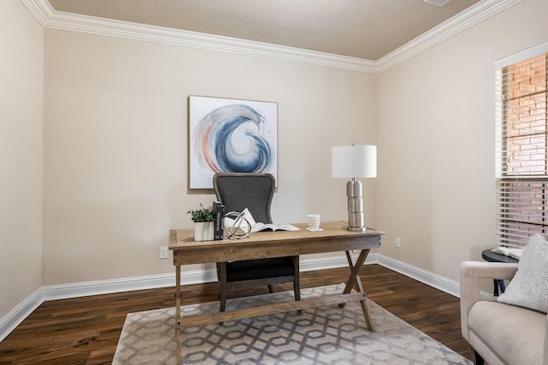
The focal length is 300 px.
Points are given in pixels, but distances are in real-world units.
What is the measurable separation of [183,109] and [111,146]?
0.80 metres

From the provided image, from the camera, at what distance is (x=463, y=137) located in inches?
114

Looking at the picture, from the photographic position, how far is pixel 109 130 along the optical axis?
9.89 ft

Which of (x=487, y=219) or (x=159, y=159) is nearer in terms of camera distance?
(x=487, y=219)

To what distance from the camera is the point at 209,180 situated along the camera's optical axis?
3278mm

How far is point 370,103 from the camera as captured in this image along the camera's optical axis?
4057mm

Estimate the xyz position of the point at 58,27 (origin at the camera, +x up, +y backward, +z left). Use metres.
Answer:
(1.45, -2.87, 2.02)

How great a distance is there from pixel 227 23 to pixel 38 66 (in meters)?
1.76

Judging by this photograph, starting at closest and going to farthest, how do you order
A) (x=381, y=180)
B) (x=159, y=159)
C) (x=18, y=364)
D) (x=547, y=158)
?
(x=18, y=364) < (x=547, y=158) < (x=159, y=159) < (x=381, y=180)

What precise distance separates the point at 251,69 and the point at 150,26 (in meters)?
1.11

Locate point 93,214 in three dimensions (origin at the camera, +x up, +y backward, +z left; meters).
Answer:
(-0.31, -2.96, 1.77)

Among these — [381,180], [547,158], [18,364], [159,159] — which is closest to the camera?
[18,364]

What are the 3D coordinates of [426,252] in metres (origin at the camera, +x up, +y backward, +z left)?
(-0.77, -3.30, -1.68)

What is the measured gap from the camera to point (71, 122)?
115 inches

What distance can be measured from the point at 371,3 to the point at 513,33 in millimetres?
1174

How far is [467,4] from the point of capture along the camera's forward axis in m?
2.68

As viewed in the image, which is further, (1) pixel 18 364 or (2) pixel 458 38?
(2) pixel 458 38

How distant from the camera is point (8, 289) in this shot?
224 centimetres

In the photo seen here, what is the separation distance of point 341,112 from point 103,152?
109 inches

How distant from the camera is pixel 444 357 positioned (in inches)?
73.5

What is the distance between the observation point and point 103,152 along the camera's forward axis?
9.82 ft

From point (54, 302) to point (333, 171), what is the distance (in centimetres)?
280

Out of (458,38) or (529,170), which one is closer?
(529,170)
